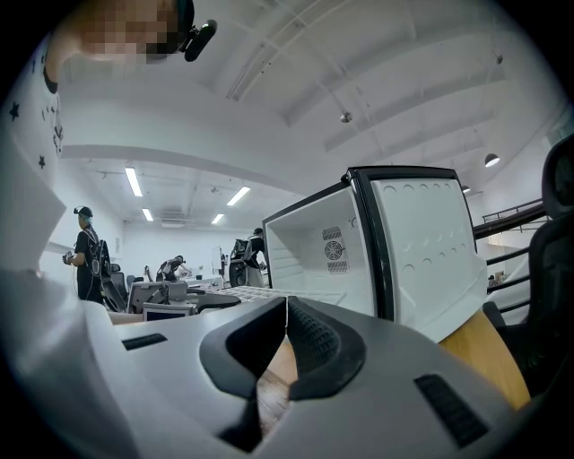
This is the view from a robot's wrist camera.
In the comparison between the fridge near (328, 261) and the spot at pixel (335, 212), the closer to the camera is the spot at pixel (335, 212).
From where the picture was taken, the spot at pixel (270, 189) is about 3.80 meters away.
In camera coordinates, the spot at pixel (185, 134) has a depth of 1.06 meters.
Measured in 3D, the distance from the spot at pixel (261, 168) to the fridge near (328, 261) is 1.60 meters.
